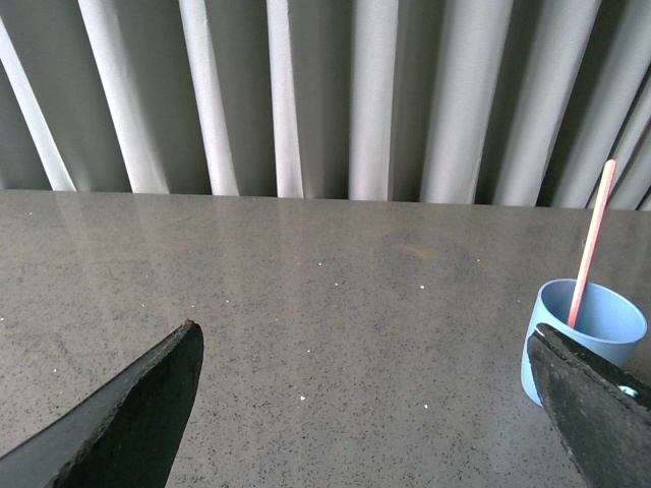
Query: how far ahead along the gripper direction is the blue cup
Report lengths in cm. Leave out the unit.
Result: 18.9
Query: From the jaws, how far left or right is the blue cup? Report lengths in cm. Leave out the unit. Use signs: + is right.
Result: +23.8
